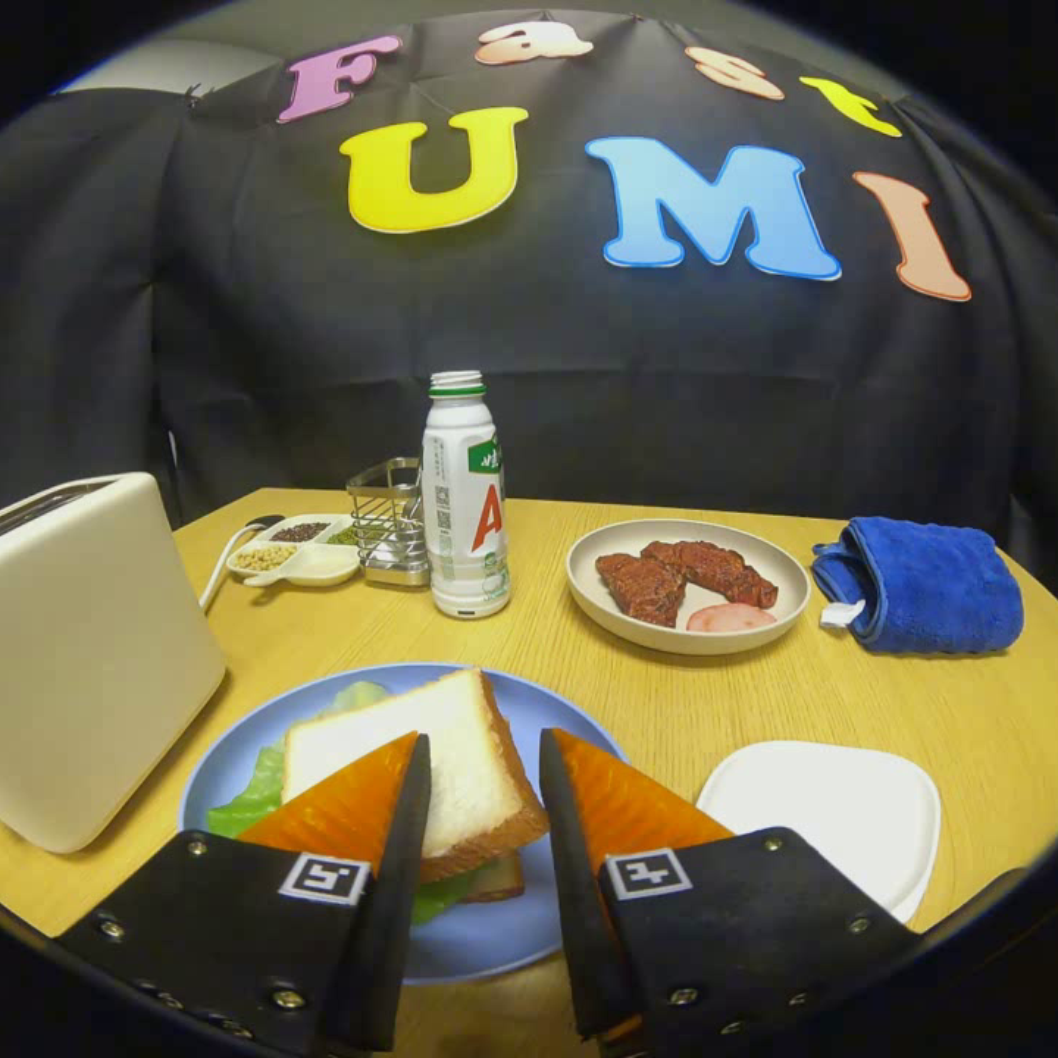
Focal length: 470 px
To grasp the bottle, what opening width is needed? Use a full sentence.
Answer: Side to side, the width of the bottle is about 2.3 inches.
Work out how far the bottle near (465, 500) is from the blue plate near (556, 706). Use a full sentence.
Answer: The distance separating the bottle and the blue plate is roughly 6.9 inches.
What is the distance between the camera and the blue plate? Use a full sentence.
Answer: The blue plate lies at roughly 9.4 inches from the camera.
